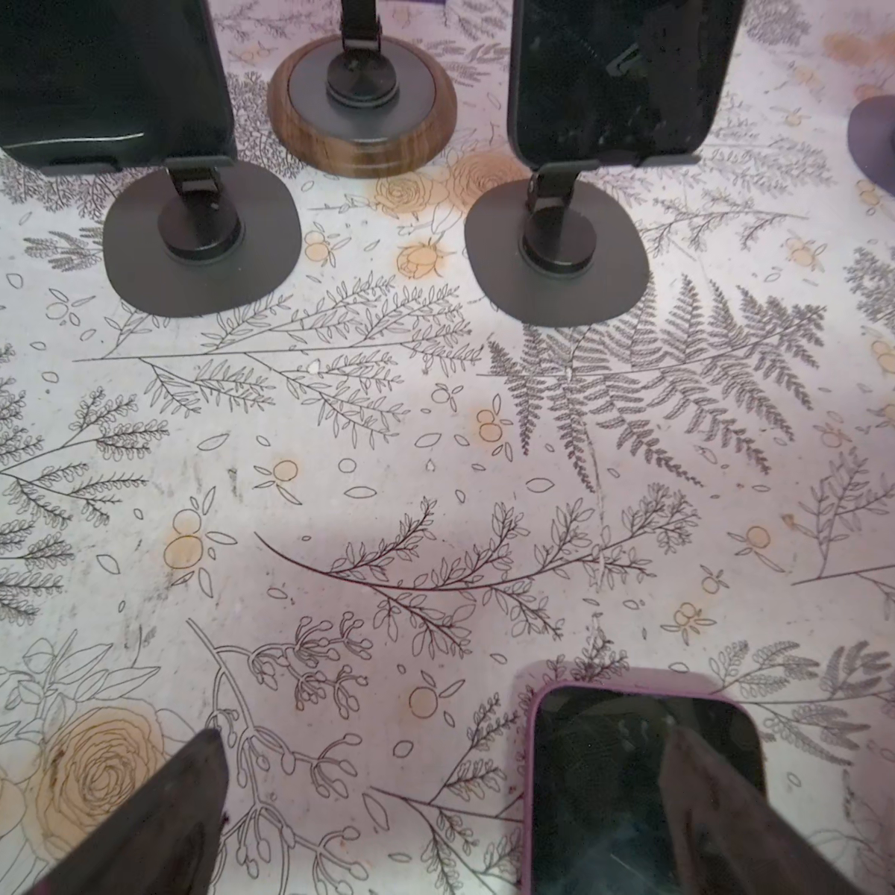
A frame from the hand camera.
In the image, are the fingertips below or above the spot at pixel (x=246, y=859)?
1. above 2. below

1

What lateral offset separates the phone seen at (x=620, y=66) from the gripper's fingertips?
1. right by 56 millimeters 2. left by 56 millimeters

1

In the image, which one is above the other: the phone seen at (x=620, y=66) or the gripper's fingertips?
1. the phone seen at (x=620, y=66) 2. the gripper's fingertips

1

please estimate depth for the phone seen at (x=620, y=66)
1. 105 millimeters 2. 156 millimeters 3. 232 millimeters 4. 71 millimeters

2

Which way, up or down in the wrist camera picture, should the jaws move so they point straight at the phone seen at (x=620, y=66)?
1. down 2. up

2

